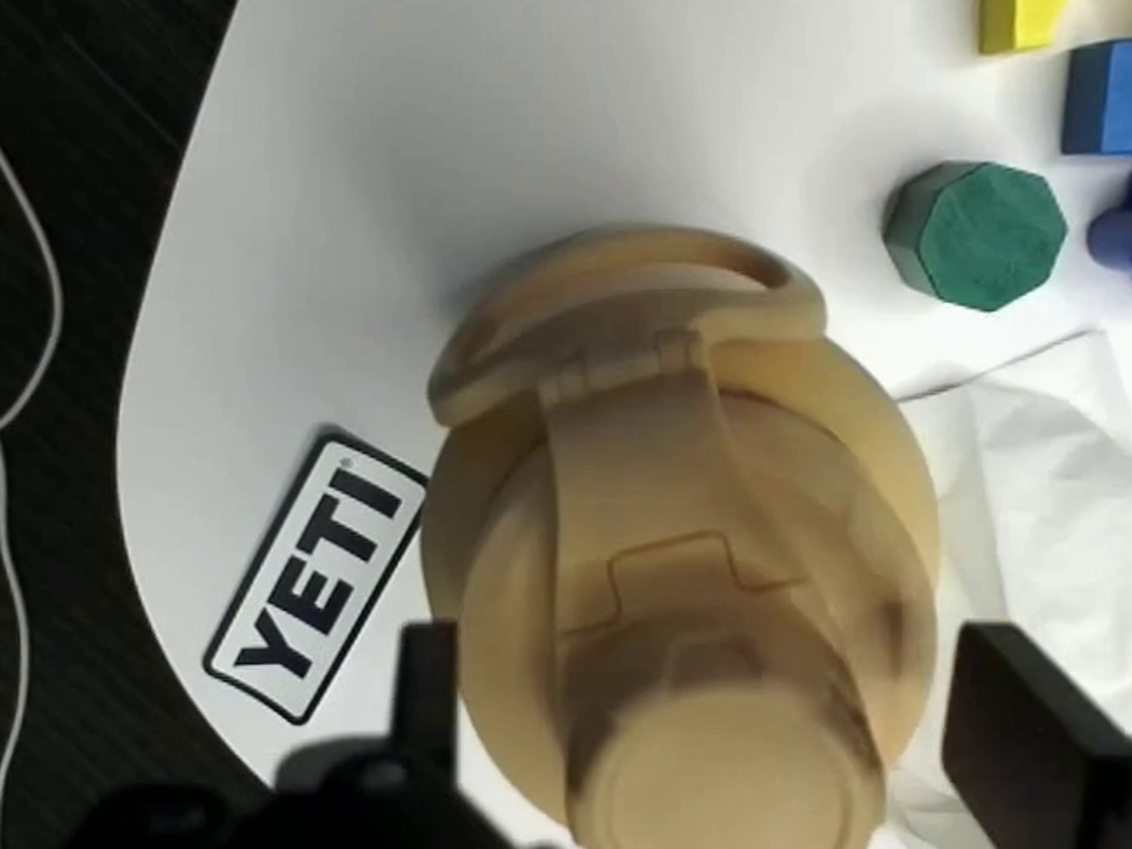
1. In this image, is the YETI sticker narrower than 23 millimeters?
(A) Yes (B) No
(B) No
